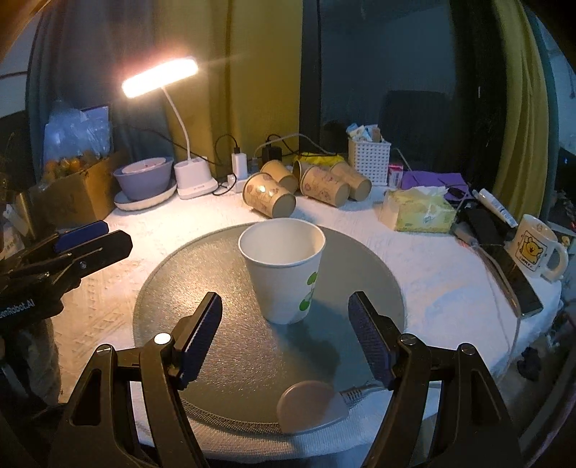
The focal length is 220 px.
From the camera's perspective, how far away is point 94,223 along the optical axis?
151 millimetres

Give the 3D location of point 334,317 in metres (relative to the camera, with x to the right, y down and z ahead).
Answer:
(0.050, 0.082, 0.208)

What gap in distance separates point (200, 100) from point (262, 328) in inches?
19.85

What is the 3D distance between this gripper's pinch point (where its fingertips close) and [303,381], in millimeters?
78

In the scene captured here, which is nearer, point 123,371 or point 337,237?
point 123,371

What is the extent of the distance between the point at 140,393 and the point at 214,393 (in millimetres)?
73

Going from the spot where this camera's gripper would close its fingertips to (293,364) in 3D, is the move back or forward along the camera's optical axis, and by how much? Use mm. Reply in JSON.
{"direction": "forward", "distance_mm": 36}

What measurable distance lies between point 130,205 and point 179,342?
0.472 meters

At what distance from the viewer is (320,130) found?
60.2 centimetres

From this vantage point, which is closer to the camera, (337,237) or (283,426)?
(283,426)

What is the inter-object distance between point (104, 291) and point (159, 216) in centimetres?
22.0

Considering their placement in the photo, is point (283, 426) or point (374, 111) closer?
point (283, 426)

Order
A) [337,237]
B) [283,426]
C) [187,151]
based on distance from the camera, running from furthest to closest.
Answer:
[187,151] > [337,237] > [283,426]

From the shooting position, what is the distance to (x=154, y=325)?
19.3 centimetres

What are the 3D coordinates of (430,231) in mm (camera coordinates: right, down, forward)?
(257, -8, 332)

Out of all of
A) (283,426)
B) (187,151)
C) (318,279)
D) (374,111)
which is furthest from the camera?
(374,111)

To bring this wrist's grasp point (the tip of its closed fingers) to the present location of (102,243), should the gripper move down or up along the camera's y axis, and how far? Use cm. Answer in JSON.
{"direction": "up", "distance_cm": 3.2}

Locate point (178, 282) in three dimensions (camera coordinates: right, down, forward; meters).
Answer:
(-0.133, 0.058, 0.252)

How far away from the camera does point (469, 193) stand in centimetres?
41.1

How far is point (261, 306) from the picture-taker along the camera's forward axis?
0.199 m

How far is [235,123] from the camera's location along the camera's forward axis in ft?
1.631

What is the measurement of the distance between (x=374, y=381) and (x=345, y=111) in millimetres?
683

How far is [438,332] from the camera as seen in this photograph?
0.177m

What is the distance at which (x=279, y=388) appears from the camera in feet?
0.477

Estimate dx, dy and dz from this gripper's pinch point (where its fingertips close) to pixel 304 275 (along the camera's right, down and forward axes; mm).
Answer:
(13, -6, 36)

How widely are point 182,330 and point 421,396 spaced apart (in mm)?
91

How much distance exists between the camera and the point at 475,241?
0.283m
